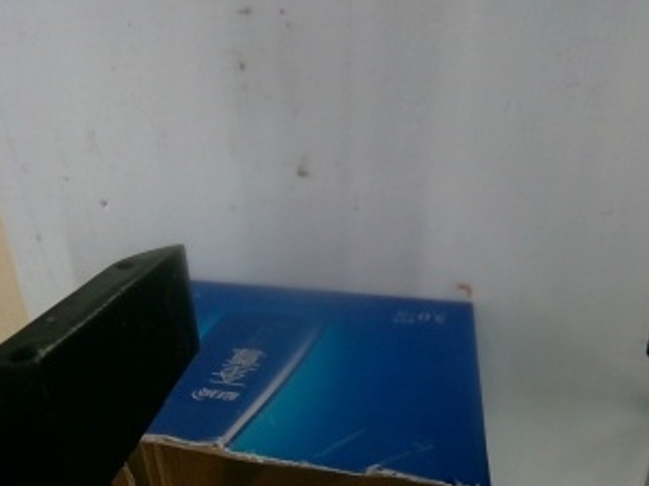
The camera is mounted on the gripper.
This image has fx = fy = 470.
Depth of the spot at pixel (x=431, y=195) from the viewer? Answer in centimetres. Around 30 centimetres.
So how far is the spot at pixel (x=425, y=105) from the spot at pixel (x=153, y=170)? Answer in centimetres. 19 centimetres or so.
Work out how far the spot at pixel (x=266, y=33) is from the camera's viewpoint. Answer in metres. Somewhere near 0.29 metres.
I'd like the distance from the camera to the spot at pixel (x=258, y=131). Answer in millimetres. Maybe 313 millimetres.
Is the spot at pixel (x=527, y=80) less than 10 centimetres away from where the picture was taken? no
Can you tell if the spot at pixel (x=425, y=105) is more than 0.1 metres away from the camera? yes
